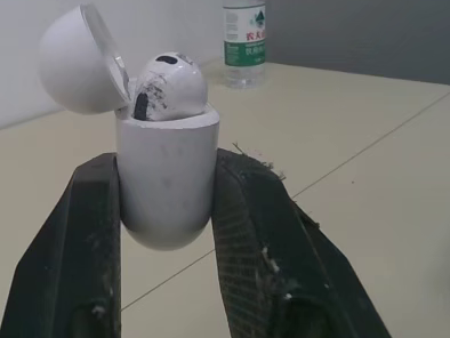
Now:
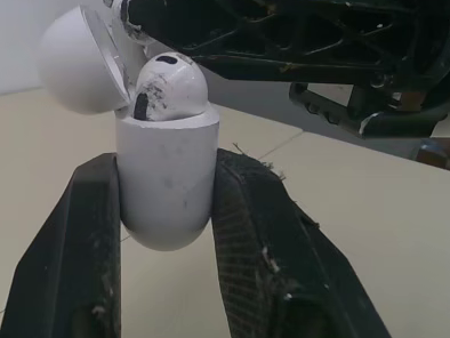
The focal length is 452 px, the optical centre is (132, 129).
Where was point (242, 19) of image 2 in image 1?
moved
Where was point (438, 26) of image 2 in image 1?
out of view
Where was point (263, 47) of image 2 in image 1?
moved
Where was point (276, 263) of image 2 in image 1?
on the gripper
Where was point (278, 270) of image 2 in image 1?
on the gripper
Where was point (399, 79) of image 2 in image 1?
out of view
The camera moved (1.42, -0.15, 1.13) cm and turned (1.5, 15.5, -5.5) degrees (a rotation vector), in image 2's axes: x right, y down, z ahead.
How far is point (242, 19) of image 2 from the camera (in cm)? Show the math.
Same point in image 1: it moved, so can't triangulate
Estimated depth ≈ 10.0 cm
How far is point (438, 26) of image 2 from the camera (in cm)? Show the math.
Same point in image 1: out of view, so can't triangulate
Estimated depth ≈ 11.6 cm
